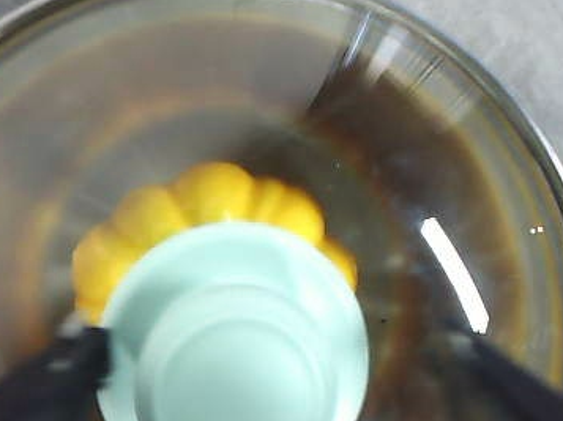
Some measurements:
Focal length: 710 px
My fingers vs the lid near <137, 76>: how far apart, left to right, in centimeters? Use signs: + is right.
-3.0
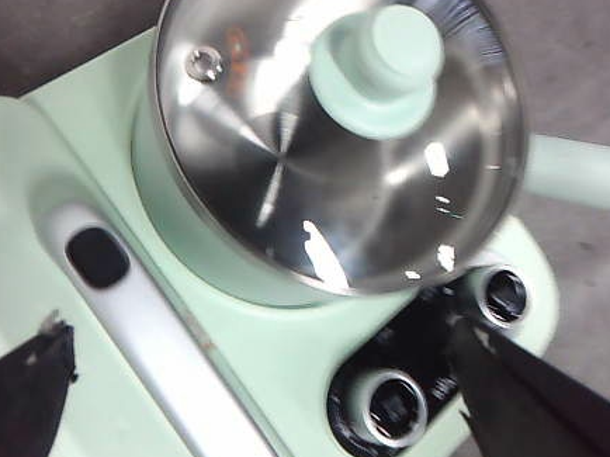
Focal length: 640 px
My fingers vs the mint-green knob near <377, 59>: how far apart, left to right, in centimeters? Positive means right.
+3.6
